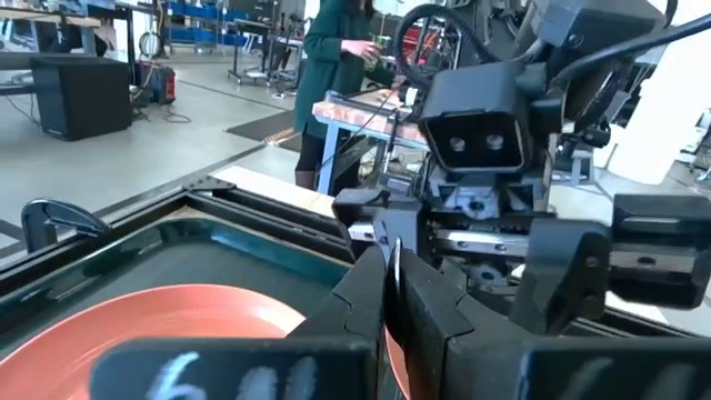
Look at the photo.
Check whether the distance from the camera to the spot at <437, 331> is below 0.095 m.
Yes.
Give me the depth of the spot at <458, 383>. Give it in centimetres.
I'd estimate 5.5 cm.
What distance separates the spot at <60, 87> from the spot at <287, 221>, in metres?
Straight line: 3.016 m.
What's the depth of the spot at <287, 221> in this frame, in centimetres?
53.3 cm from the camera.
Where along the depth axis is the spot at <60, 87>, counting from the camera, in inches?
101.3 in, roughly.
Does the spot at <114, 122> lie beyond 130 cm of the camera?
Yes.
